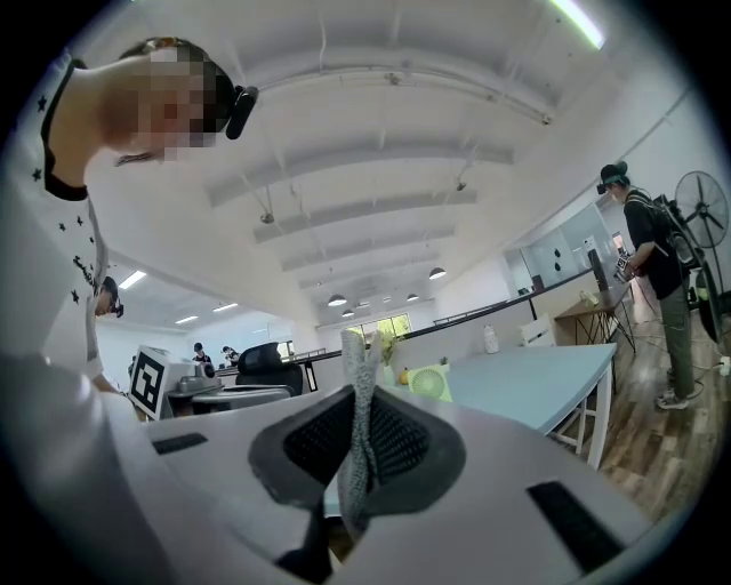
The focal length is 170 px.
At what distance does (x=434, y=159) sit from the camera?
91.08 inches

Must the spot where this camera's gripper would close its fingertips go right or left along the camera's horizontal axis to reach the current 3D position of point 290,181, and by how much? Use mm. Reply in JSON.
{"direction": "left", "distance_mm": 1121}

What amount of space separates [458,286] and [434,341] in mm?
5387

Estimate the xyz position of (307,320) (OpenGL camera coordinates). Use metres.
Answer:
(-2.155, -0.835, -6.065)

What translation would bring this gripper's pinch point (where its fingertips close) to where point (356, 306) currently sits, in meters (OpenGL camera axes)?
(-0.381, -0.311, -6.721)

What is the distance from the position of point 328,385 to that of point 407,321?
6.076 metres

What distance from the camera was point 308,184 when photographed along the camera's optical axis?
256.2 cm

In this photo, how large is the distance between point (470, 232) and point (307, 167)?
4687 mm

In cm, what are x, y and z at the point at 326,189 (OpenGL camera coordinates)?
(-74.3, 199.5, -279.1)

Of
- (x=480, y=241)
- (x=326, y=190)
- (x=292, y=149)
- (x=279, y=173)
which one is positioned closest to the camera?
(x=292, y=149)

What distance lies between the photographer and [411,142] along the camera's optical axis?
2.132m

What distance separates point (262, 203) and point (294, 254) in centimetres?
237.7

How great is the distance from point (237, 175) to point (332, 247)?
3.028 m

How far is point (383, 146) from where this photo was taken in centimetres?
215.8

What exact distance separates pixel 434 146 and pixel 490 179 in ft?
6.513

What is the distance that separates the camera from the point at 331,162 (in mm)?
2130

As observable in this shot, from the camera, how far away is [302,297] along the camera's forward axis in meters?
5.843

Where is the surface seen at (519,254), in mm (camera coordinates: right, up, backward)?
(4481, 1282, -3976)

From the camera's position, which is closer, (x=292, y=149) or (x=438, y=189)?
(x=292, y=149)

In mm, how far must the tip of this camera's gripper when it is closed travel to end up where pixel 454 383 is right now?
791

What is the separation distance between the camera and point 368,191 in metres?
3.108

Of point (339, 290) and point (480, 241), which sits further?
point (339, 290)

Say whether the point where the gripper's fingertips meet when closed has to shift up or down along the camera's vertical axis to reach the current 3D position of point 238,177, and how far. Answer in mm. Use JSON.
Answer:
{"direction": "up", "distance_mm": 1825}

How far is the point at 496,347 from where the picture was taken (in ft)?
2.926

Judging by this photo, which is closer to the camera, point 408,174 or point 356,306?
point 408,174

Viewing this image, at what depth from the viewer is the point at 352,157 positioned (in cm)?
214.8

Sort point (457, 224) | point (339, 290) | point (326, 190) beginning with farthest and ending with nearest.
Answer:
point (339, 290)
point (457, 224)
point (326, 190)
